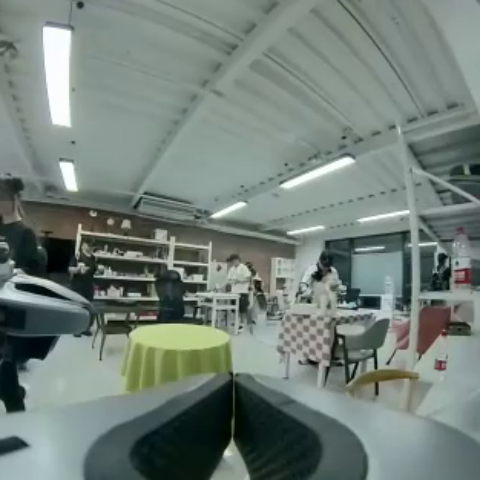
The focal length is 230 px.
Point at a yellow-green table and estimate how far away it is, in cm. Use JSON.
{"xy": [178, 350], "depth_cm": 108.8}
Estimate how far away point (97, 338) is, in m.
3.266
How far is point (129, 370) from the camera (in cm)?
112.1
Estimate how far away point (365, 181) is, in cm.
367.8
